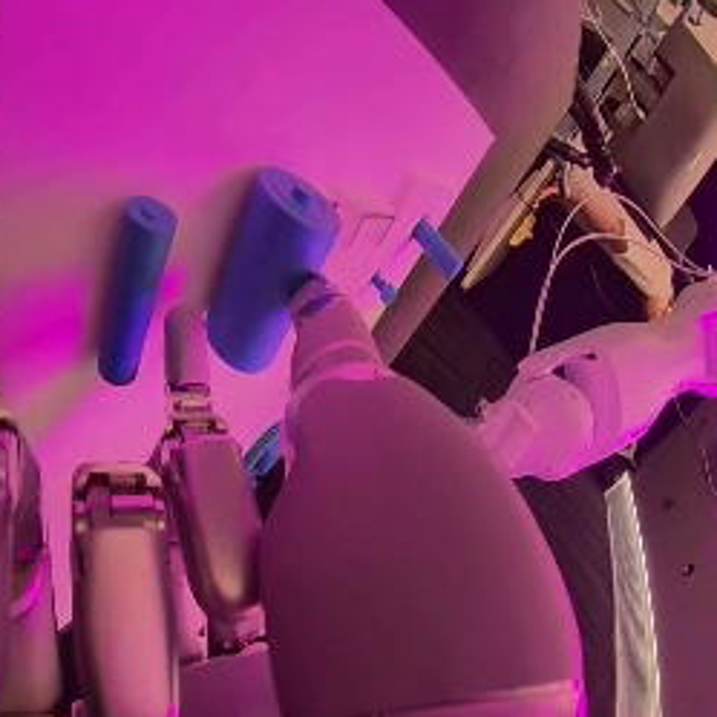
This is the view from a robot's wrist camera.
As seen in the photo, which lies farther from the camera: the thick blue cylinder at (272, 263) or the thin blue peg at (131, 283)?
thick blue cylinder
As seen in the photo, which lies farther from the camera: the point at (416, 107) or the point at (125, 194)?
point at (416, 107)
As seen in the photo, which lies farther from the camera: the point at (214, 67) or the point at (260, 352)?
point at (260, 352)
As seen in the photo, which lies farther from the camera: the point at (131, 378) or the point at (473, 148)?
point at (473, 148)
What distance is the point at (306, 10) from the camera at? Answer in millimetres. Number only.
99
